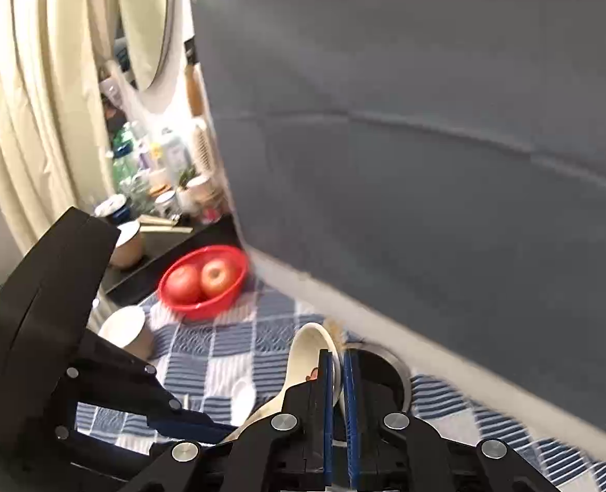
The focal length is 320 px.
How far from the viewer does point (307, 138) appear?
16.46 inches

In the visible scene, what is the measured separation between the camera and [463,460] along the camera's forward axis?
60mm

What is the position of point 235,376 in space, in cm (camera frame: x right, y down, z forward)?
(-10.3, 19.1, 43.7)

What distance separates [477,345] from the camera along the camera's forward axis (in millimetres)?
356

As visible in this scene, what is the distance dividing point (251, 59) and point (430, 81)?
28.6cm

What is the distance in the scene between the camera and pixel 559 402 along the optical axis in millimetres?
273

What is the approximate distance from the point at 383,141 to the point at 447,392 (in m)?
0.328

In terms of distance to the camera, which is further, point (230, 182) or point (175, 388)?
point (230, 182)

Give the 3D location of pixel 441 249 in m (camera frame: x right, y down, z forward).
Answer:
(0.157, 0.002, 0.341)

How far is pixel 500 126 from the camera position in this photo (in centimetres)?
22.5

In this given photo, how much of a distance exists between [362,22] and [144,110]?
32.90 inches

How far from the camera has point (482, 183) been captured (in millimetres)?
265

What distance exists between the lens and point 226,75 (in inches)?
19.13

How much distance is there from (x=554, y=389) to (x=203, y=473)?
1.381ft

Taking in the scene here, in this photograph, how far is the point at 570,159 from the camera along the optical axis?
18.6 centimetres

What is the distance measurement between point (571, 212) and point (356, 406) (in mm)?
258

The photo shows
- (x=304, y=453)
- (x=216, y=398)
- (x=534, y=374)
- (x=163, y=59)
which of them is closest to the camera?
(x=304, y=453)

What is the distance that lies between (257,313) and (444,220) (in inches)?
13.85

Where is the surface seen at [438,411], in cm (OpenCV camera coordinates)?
(17.1, 20.9, 33.9)

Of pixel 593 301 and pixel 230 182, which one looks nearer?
pixel 593 301

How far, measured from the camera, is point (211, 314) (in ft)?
1.755

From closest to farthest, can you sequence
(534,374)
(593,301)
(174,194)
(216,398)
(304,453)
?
(304,453) → (593,301) → (534,374) → (216,398) → (174,194)

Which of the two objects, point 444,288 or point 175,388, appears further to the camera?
point 175,388
